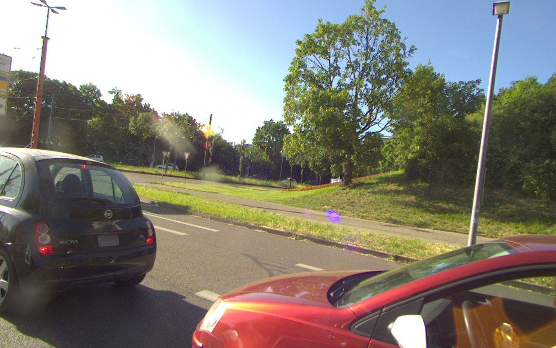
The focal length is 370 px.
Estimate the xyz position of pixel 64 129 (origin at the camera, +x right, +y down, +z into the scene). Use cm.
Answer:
(-3732, -744, 6238)

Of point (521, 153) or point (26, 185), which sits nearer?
point (26, 185)

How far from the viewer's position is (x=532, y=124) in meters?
20.6

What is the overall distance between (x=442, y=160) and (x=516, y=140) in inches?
139

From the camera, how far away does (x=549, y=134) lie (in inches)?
789

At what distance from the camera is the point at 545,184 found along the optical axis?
17459 mm

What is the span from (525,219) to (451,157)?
5.90m

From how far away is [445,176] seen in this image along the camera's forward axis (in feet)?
69.1

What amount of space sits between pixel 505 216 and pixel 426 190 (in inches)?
179

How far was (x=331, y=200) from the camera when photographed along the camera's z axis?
22679mm

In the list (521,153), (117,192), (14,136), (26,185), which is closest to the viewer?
(26,185)

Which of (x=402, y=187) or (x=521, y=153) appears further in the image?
(x=402, y=187)

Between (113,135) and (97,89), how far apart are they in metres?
10.9

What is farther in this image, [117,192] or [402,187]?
[402,187]

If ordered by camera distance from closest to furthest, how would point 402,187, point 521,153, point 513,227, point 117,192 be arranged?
point 117,192 → point 513,227 → point 521,153 → point 402,187

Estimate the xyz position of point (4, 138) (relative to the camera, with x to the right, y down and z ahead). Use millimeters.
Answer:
(-47202, -5880, 60912)

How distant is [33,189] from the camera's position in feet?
10.9

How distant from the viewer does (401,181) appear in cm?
2311

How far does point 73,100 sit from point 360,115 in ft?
194

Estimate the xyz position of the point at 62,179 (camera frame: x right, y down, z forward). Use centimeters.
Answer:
(-259, 6, 427)

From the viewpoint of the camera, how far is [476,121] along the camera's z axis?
70.8 feet

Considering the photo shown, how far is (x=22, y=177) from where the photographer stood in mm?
3548

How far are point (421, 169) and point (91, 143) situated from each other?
6434 cm
